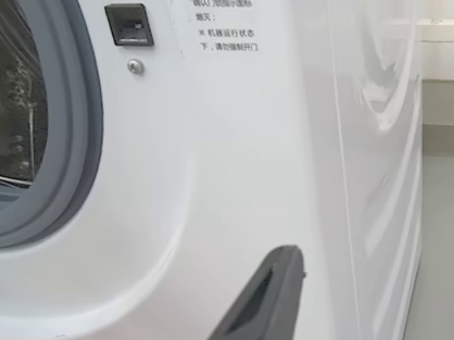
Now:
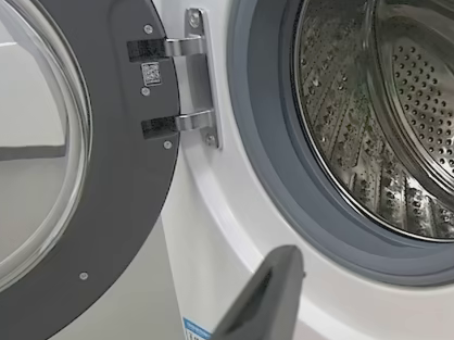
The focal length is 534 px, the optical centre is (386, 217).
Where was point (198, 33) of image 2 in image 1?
out of view
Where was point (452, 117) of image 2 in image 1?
hidden
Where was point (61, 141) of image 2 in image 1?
out of view
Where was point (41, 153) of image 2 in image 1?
out of view
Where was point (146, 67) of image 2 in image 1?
out of view
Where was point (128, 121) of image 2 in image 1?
out of view
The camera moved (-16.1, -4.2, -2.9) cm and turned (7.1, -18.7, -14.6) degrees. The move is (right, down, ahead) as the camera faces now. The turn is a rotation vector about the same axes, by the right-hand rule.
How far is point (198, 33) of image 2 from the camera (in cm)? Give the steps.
Match in image 1: out of view, so can't triangulate
Depth by eye ≈ 52.9 cm
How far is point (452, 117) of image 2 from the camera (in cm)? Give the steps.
Match in image 1: hidden, so can't triangulate
Depth by eye ≈ 81.0 cm
